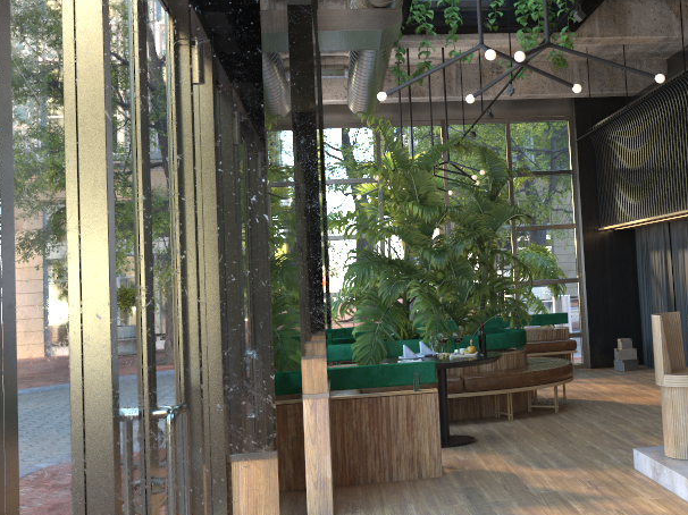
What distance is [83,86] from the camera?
5.16ft

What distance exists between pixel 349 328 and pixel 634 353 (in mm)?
4021

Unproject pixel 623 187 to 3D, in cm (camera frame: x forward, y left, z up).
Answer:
(1326, -377, 93)

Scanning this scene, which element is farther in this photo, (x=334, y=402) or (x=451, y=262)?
(x=451, y=262)

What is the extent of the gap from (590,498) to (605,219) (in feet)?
27.8

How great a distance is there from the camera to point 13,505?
156 cm

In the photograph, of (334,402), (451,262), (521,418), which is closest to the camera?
(334,402)

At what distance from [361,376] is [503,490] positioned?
137cm

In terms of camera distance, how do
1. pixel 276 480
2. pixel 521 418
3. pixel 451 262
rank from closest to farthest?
pixel 276 480 → pixel 521 418 → pixel 451 262

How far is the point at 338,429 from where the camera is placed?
7.50m

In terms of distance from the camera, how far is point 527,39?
1016 cm

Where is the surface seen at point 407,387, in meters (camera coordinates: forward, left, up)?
(9.89, -0.62, -1.26)

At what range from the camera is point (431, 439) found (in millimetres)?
7501

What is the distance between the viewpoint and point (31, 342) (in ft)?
5.13

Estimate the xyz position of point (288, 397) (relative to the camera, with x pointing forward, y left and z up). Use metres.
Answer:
(1.95, 0.10, -0.26)

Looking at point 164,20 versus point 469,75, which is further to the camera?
point 469,75

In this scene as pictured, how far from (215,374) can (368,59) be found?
316 inches

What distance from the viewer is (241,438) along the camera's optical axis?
156 centimetres

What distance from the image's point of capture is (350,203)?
14807 millimetres

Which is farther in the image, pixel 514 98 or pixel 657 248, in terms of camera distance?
pixel 514 98

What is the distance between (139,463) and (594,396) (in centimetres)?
1039

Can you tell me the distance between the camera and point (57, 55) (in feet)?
5.17

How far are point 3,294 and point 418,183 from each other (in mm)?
9534
